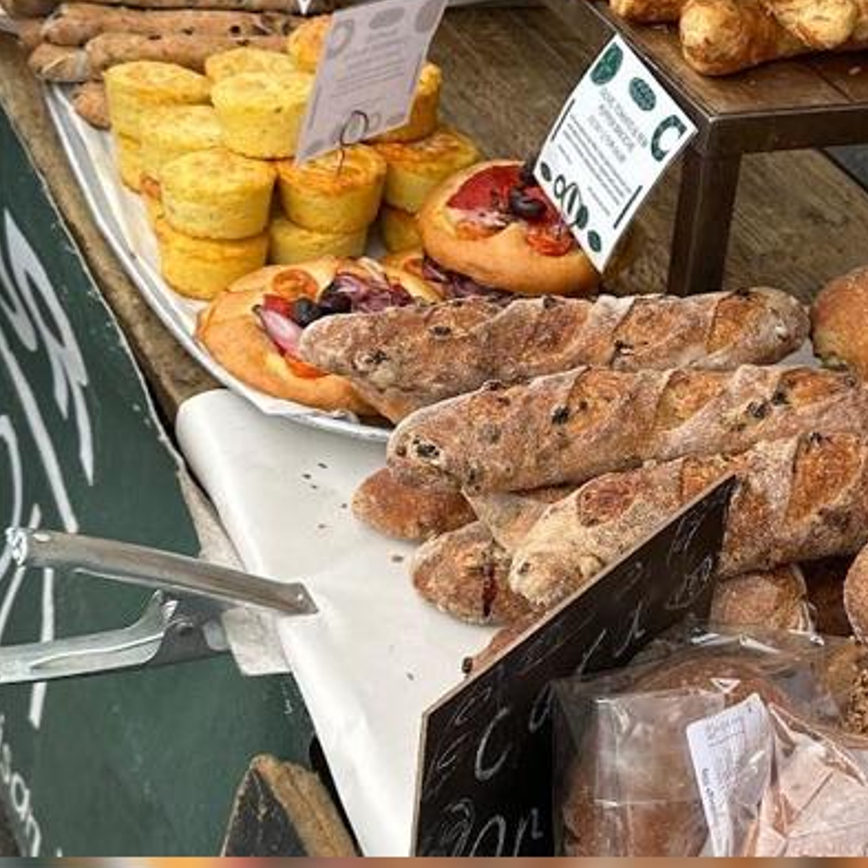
[request] Actual length of the tomato topped pastry near (292, 308), please.
1. 136 millimetres
2. 242 millimetres
[reply] 1.
[request] please estimate depth for the metal clamp
1. 553 millimetres
2. 1162 millimetres
[reply] 2.
[request] I need the actual distance from the crusty bread loaf near (626, 422) to the tomato topped pastry near (292, 308), not the on-screen one.
1. 290 millimetres
2. 171 millimetres
3. 492 millimetres
[reply] 1.
[request] Tell me how far into the scene the crusty bread loaf near (626, 422) sits, measured from the camera.
1. 3784 millimetres
2. 2111 millimetres
3. 1178 millimetres
4. 657 millimetres
[reply] 3.
